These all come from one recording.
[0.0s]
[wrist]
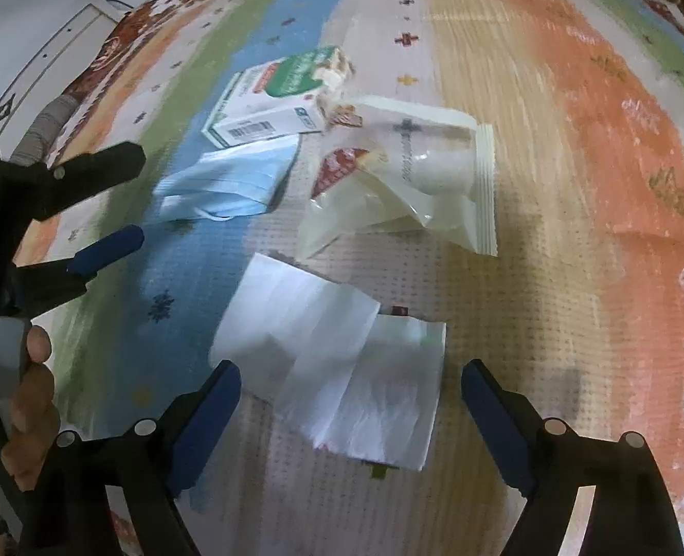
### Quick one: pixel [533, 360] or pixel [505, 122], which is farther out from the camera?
Pixel [505, 122].

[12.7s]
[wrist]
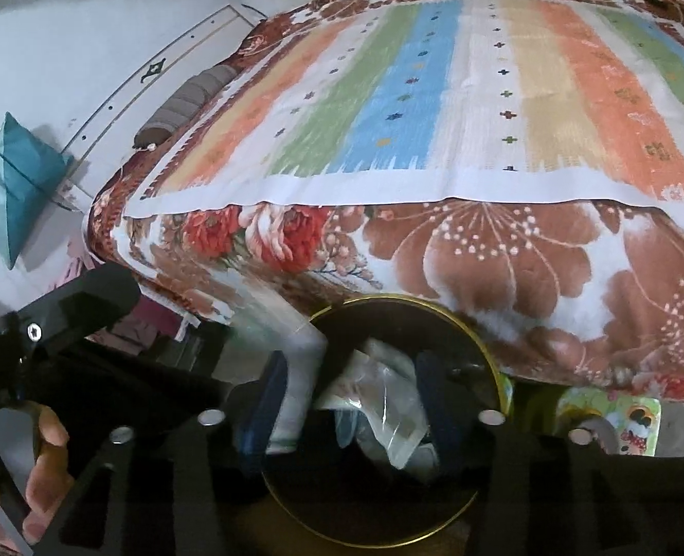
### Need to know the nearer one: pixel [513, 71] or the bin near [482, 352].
The bin near [482, 352].

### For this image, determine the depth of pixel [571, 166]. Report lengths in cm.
21.5 cm.

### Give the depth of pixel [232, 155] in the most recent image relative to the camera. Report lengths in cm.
48.4 cm.

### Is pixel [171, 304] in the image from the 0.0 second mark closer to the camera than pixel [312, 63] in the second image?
Yes.

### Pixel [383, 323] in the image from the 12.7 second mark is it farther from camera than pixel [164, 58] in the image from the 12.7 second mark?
No.

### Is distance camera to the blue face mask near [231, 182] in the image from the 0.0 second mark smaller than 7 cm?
No.

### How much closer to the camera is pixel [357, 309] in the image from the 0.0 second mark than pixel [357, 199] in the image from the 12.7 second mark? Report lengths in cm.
17.0 cm.

